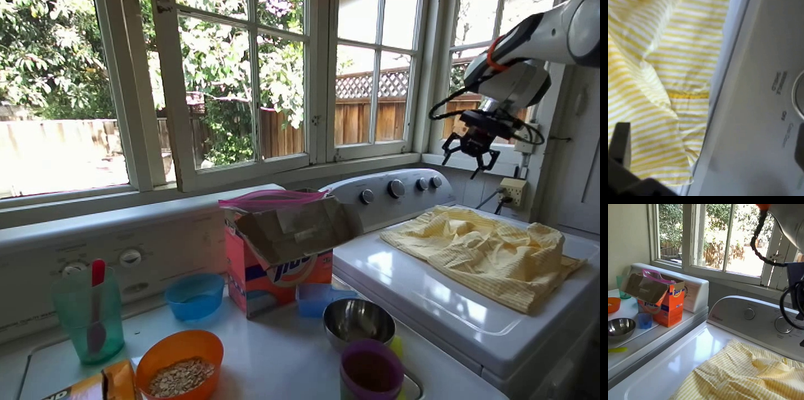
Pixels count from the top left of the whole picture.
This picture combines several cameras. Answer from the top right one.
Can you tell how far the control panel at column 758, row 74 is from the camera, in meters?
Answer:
0.388 meters
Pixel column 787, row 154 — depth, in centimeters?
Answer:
37.0 centimeters
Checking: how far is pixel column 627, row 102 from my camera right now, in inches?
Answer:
13.8 inches
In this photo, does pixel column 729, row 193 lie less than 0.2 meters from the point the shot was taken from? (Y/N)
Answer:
N
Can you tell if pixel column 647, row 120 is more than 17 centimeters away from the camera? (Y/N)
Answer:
Y
